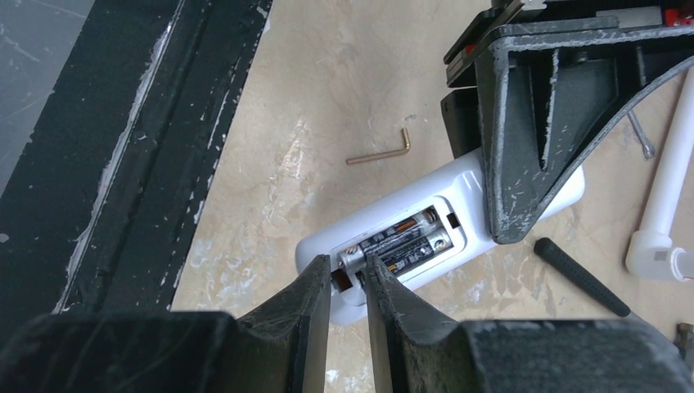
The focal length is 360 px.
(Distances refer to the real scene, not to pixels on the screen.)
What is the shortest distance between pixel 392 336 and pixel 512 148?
4.35 inches

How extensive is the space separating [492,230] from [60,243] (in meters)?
0.253

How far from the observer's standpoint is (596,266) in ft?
1.223

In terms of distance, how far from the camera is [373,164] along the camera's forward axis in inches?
11.81

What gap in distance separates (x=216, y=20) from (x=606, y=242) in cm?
43.7

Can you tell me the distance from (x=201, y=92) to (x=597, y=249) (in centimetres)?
41.2

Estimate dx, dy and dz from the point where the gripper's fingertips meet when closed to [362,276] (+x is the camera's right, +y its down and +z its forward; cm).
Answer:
(0.6, 0.7, 0.7)

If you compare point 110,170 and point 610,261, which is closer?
point 110,170

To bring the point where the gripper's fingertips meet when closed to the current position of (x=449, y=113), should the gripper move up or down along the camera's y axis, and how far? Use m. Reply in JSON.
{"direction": "up", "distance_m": 0.073}

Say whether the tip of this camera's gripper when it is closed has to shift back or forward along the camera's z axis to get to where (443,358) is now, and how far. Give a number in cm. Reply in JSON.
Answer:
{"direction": "back", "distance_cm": 10.7}

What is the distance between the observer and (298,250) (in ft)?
0.533

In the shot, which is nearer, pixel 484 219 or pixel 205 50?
pixel 484 219

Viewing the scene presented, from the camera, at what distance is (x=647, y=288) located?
0.396m

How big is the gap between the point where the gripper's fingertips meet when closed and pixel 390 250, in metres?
0.020

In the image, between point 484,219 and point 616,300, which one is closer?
point 484,219

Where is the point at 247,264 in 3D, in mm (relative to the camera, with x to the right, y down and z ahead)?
(-77, 46, 257)

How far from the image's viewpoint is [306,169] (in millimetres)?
280

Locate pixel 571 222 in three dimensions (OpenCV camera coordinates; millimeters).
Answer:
(228, 22, 369)

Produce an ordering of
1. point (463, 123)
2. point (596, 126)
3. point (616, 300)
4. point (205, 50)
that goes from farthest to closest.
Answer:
point (616, 300) → point (205, 50) → point (463, 123) → point (596, 126)

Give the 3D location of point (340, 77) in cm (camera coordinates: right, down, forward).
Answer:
(-1.1, -10.4, 29.9)

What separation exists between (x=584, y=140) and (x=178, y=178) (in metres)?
0.243

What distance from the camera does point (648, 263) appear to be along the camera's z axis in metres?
0.360

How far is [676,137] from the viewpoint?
0.419 metres

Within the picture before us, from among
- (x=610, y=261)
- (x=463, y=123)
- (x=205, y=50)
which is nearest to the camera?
(x=463, y=123)

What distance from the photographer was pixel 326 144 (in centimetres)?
28.8

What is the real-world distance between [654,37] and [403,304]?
0.144 m

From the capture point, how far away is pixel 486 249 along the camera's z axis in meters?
0.162
